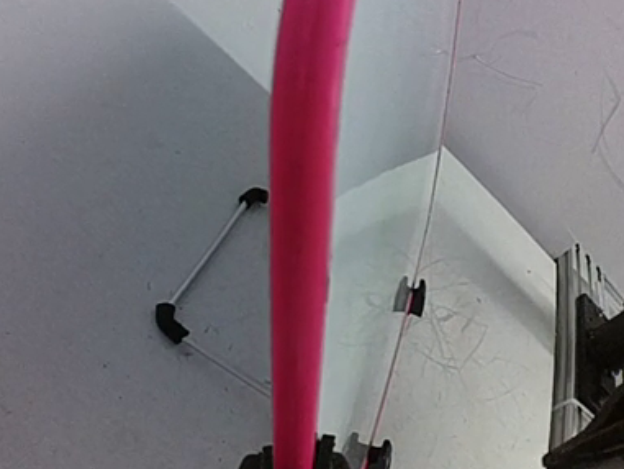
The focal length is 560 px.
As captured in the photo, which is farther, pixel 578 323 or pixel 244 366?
pixel 578 323

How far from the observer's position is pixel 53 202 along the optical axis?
0.315m

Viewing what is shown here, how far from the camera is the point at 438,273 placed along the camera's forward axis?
0.535 metres

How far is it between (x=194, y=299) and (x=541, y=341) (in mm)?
423

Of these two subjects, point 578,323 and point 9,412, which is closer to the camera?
point 9,412

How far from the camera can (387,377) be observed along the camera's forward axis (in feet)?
1.304

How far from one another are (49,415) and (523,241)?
0.624m

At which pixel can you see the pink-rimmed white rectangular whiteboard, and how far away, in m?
(300,217), 0.053 m

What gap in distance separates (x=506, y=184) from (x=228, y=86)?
432 millimetres

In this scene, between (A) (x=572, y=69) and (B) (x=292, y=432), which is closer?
(B) (x=292, y=432)

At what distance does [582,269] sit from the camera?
0.732m

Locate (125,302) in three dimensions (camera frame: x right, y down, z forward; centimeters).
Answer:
(-10.8, 4.1, 31.1)

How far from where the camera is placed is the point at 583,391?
555 millimetres

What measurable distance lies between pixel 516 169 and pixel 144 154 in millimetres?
531

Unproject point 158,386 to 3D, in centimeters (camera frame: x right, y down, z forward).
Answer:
(-8.5, 8.5, 29.4)

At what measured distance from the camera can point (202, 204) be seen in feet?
1.293

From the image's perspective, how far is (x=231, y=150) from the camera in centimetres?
45.0

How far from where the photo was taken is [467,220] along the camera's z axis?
638 millimetres
